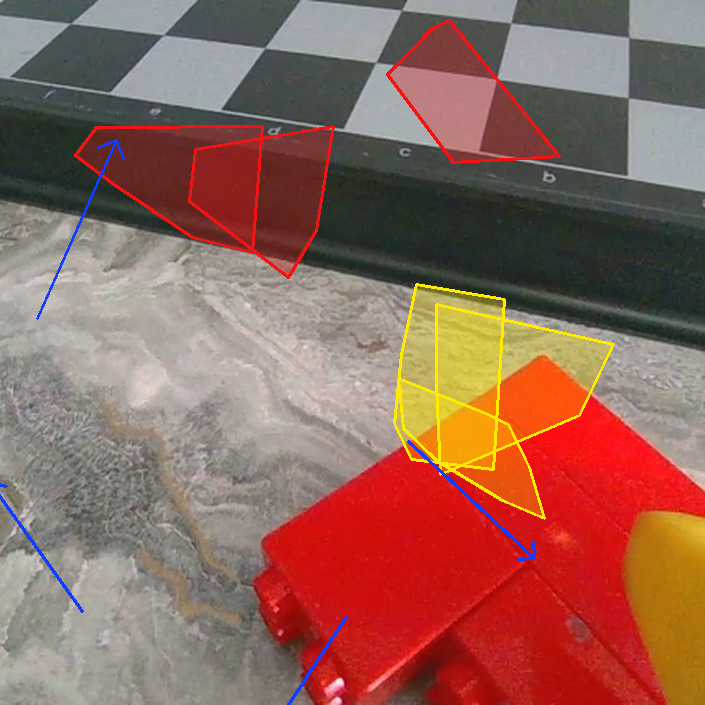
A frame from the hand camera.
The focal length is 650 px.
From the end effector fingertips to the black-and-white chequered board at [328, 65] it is 17 centimetres.
